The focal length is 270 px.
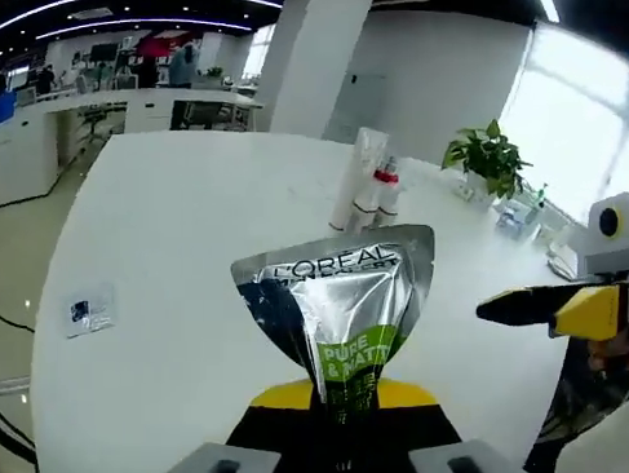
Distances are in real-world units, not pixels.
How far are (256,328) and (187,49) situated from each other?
13.929ft

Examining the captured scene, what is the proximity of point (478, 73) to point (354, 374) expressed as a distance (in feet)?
9.815

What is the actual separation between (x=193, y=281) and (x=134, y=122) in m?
2.038

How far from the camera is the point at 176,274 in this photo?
0.288 m

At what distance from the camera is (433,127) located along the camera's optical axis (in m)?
2.500

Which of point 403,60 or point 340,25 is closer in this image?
point 340,25

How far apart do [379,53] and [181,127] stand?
2607 mm

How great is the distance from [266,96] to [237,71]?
3584mm

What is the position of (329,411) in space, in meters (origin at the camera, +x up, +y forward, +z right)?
(-0.066, 0.089, 0.005)

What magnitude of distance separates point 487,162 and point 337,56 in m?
2.204

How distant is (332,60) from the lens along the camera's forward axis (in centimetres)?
239.4

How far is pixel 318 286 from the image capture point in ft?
0.381

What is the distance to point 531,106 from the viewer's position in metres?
1.675

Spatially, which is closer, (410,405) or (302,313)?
(410,405)

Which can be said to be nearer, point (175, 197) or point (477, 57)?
point (175, 197)

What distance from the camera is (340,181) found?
2.377ft

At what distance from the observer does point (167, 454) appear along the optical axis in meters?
0.127

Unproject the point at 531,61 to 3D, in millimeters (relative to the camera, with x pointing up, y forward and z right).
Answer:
(1727, 1543, 1960)

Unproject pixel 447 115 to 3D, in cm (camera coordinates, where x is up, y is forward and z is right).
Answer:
(125.9, 235.0, 131.6)

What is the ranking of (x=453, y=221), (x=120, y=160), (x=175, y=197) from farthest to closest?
1. (x=453, y=221)
2. (x=120, y=160)
3. (x=175, y=197)

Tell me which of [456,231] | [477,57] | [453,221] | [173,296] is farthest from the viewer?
[477,57]

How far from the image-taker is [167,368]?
0.621 ft

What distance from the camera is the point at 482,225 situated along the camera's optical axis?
800 mm
